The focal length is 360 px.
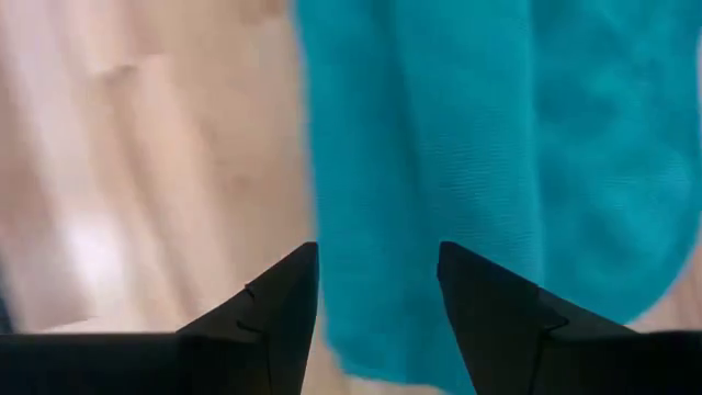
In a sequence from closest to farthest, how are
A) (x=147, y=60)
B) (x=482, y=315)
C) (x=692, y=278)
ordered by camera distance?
(x=482, y=315), (x=692, y=278), (x=147, y=60)

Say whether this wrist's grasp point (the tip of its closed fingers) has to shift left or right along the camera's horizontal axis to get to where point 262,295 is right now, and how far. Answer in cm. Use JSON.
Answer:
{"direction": "left", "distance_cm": 2.7}

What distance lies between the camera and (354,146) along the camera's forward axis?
15.0 cm

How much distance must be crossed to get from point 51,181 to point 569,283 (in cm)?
25.8

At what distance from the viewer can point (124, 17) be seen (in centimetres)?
17.0

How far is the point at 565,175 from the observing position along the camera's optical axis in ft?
0.457

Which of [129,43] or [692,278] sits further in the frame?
[129,43]

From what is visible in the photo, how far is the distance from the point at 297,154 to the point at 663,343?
0.458 feet

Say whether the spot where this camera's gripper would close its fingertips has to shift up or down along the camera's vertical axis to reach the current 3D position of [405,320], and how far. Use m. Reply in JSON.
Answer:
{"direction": "down", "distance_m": 0.034}

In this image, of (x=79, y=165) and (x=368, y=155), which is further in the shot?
(x=79, y=165)

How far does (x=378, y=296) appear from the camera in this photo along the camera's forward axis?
0.502 feet

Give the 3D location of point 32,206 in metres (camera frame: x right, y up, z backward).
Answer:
(-0.174, -0.005, -0.193)

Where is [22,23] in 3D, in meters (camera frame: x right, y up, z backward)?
(-0.168, 0.090, -0.181)

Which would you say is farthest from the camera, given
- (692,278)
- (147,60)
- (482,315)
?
(147,60)

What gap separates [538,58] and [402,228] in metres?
0.085

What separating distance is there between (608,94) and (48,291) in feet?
0.950

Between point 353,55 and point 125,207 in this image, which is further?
point 125,207

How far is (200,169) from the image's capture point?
17.1 centimetres

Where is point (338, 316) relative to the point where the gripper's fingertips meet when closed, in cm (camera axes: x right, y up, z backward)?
(-1.5, -3.4, -4.8)

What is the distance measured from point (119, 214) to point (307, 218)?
10.2 centimetres

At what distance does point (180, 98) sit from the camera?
0.169 meters

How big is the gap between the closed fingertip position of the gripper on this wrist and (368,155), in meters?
0.055

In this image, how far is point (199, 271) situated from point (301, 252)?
10.8 centimetres

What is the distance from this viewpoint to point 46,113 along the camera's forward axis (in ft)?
0.606

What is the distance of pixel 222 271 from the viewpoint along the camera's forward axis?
0.175m

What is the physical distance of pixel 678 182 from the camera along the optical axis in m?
0.133

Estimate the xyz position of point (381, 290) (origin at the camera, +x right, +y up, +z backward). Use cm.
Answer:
(1.4, -4.0, -15.3)
